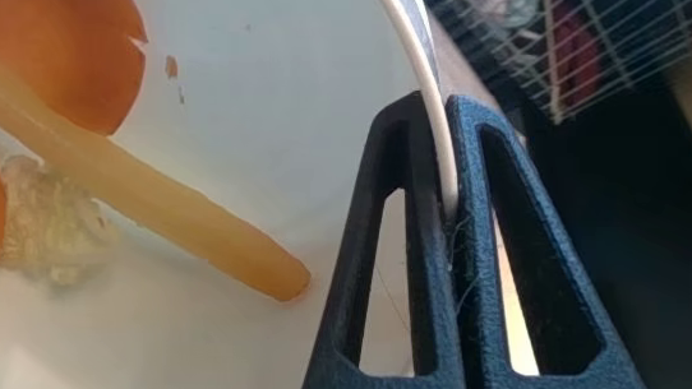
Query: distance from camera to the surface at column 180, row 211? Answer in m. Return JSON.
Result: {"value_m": 0.155}
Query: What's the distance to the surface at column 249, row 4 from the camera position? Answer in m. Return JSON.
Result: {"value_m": 0.148}
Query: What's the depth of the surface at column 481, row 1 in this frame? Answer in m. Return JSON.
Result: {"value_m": 0.953}
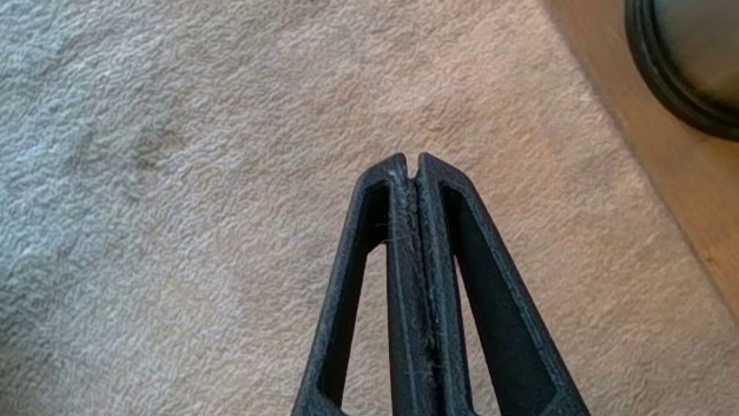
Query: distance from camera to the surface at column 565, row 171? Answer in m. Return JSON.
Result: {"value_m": 0.699}
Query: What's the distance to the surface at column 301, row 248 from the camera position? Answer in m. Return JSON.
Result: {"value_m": 0.672}
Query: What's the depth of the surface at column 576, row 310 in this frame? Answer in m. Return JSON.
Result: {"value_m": 0.680}
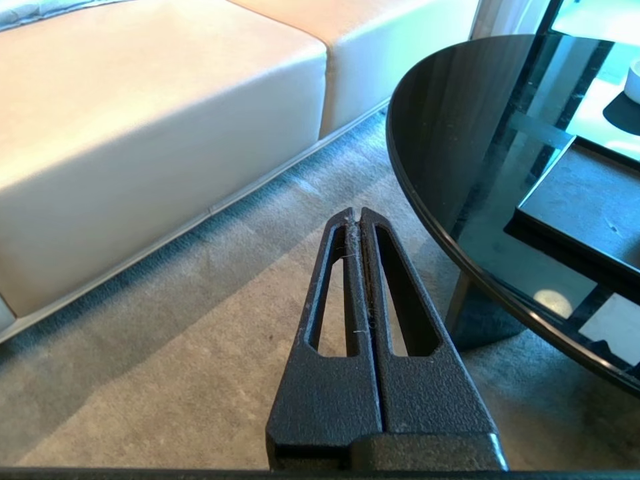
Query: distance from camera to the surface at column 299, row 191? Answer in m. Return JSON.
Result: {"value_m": 1.250}
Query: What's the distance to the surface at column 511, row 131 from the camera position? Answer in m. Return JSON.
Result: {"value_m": 0.712}
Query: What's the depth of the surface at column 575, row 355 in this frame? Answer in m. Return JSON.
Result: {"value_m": 0.435}
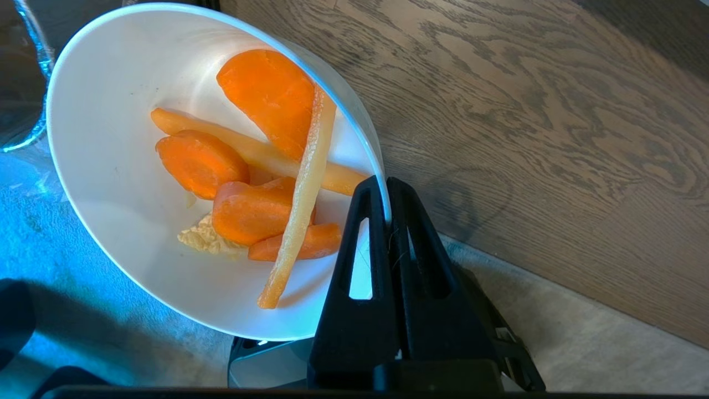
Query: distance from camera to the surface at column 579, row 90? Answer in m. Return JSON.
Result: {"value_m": 0.539}
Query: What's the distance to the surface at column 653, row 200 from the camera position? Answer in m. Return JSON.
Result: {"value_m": 0.636}
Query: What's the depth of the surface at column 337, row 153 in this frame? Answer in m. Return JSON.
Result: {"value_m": 0.139}
